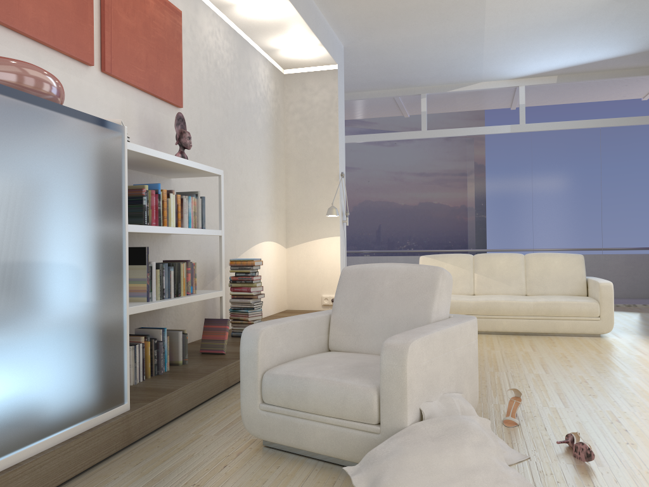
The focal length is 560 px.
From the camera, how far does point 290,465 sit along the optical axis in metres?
2.45

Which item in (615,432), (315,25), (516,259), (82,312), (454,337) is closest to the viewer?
(82,312)

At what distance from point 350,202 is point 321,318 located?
37.0ft

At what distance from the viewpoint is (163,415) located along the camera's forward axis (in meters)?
3.00

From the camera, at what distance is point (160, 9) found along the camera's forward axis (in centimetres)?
429

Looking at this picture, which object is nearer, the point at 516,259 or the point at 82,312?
the point at 82,312

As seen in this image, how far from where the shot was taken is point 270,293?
21.7 feet

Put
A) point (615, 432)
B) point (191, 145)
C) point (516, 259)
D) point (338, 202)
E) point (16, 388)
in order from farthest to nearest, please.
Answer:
point (338, 202)
point (516, 259)
point (191, 145)
point (615, 432)
point (16, 388)

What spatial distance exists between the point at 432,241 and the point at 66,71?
1282 centimetres

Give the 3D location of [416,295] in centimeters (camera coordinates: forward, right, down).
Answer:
(288, 47, 27)

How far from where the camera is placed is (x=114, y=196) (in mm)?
2670

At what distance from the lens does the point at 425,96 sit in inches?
366

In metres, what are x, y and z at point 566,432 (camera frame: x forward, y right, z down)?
(2.84, 1.22, 0.95)

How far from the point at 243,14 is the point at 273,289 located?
305 centimetres

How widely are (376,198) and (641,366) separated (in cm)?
1053

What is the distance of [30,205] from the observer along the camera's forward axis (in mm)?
2162

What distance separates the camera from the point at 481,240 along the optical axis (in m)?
9.08

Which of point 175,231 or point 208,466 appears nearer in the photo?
point 208,466

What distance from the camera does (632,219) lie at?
8505mm

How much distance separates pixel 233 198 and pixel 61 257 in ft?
11.0

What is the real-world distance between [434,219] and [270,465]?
1339cm

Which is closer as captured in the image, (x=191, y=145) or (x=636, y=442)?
(x=636, y=442)

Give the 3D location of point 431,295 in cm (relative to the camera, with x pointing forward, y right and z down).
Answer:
(284, 54, 26)
